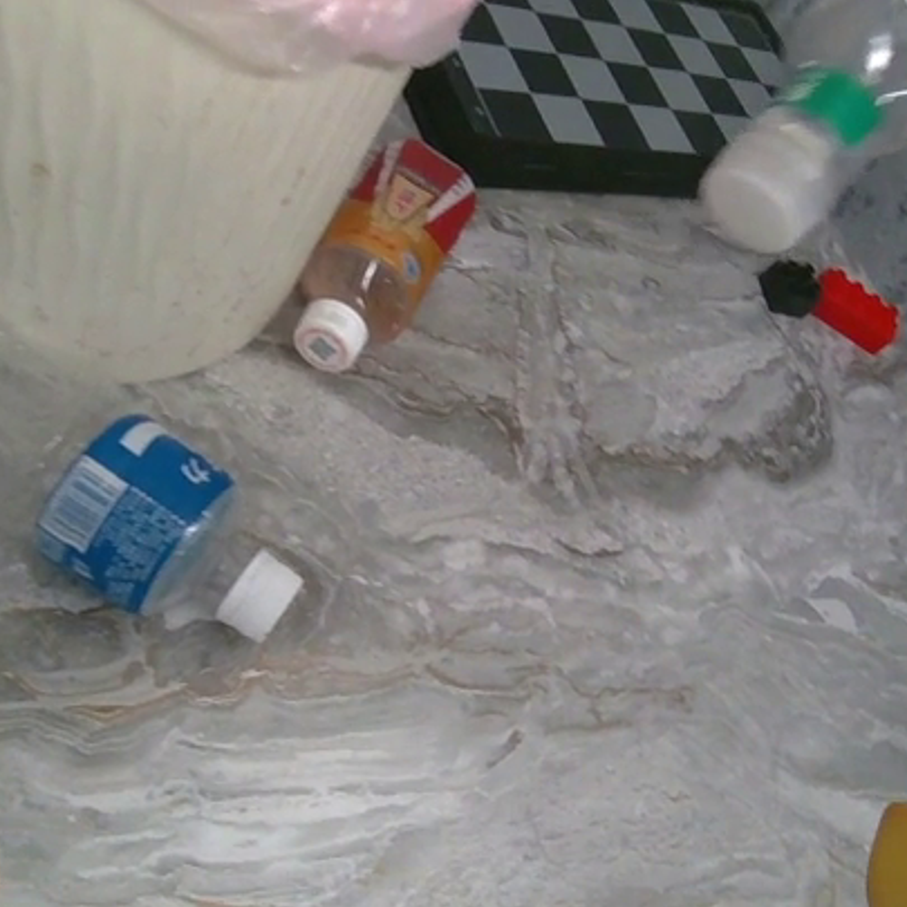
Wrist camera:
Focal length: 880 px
If the blue-labelled bottle at (137, 516) were spun around to face directly away from the orange-red bottle at (384, 240), which side of the picture would it be facing, left or right? -> left
If the blue-labelled bottle at (137, 516) shifted slightly left in the frame, would the horizontal distance between the blue-labelled bottle at (137, 516) and the orange-red bottle at (384, 240) shrink? -> no
Rejecting the object shown higher in the frame, which of the blue-labelled bottle at (137, 516) or the orange-red bottle at (384, 240) would be chosen? -> the blue-labelled bottle
